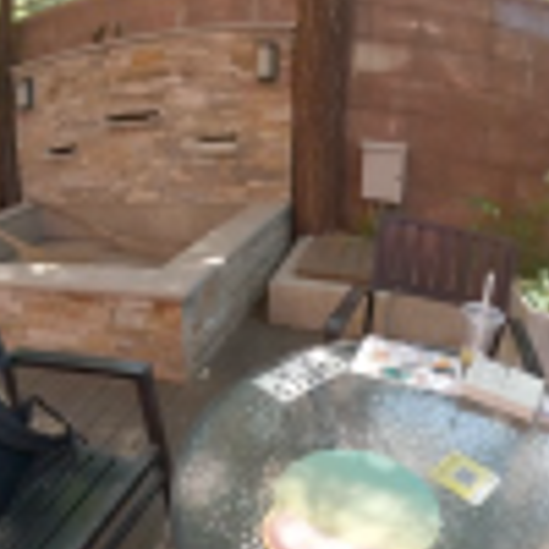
Give the 3D distance separating the dark metal chair at pixel (8, 430) and the brick wall at pixel (200, 101).
a: 6.78 meters
b: 3.10 meters
c: 1.42 meters
Answer:
b
I'm wondering how far the tree trunk at pixel (321, 74) is from the pale round mat at pixel (354, 513).
a: 1.48 meters
b: 3.16 meters
Answer:
b
Is the dark metal chair at pixel (8, 430) or is the pale round mat at pixel (354, 513) the farther one from the camera?
a: the dark metal chair
b: the pale round mat
Answer:
a
Estimate the camera's range to the tree trunk at pixel (321, 74).
a: 3.18 meters
b: 0.68 meters
c: 0.31 meters
d: 1.47 meters
Answer:
a
How far apart, point to point, are pixel (194, 496) and the low stone planter at pixel (90, 282)?
a: 1.73 meters
b: 3.50 meters
Answer:
a
In this picture, how far from the camera is the low stone planter at pixel (90, 282)?
a: 1.43 meters
b: 3.13 meters
c: 2.12 meters
Answer:
c
